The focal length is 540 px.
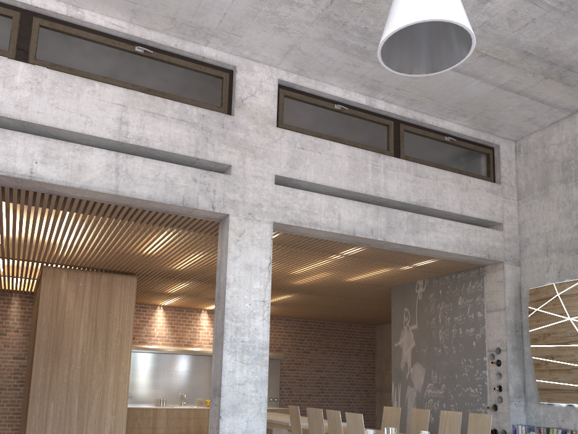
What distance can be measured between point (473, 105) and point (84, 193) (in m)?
5.00

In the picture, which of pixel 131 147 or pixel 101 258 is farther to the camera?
pixel 101 258

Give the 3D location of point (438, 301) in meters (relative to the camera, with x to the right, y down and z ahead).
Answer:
(2.41, 1.36, 8.66)

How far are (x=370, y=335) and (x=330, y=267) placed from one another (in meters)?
8.07

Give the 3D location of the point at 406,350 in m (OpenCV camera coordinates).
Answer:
(2.03, 2.29, 9.10)

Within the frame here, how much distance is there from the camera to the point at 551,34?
6001mm

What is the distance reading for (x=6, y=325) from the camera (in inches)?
452

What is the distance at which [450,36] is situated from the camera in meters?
2.60

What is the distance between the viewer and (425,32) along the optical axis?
258 cm

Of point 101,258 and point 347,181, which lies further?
point 101,258

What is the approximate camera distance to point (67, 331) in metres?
8.38

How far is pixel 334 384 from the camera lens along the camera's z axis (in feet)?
48.4

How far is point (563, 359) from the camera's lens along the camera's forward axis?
6632mm

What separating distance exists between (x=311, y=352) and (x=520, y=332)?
7979 mm

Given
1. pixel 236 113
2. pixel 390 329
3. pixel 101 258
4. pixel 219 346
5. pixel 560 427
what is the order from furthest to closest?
pixel 390 329 > pixel 101 258 > pixel 560 427 > pixel 236 113 > pixel 219 346

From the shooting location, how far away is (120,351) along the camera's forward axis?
8668 mm

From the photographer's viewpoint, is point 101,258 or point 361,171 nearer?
point 361,171

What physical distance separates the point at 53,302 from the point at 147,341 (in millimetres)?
4660

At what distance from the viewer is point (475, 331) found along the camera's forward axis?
7.83 m

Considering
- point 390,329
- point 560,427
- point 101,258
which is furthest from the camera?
point 390,329

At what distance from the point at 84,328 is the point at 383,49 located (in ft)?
24.2

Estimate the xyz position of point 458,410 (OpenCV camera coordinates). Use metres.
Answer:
(2.53, 2.88, 7.82)

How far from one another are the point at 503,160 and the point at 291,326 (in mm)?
8117
